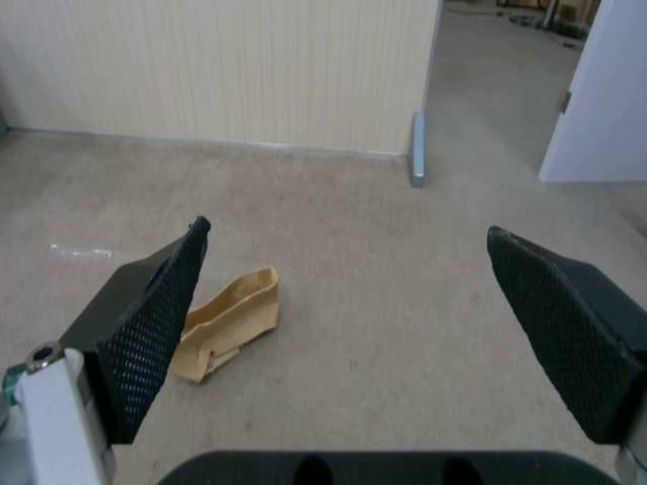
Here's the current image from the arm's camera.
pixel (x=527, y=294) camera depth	9.8 centimetres
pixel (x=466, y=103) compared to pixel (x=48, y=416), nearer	Pixel (x=48, y=416)
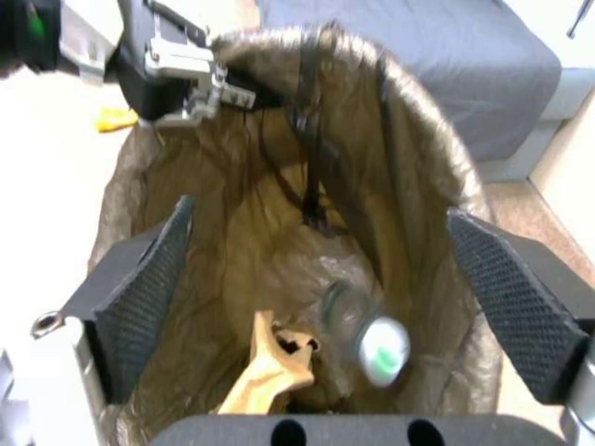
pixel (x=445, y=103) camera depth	63.3 centimetres
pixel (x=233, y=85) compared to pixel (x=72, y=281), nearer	Pixel (x=233, y=85)
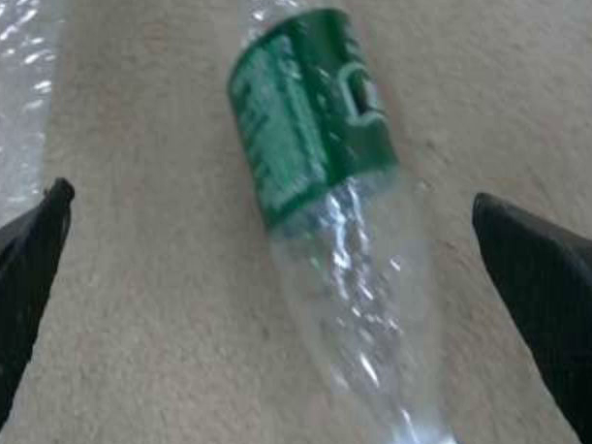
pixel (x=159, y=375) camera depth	19.5 centimetres
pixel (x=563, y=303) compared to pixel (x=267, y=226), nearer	Pixel (x=563, y=303)
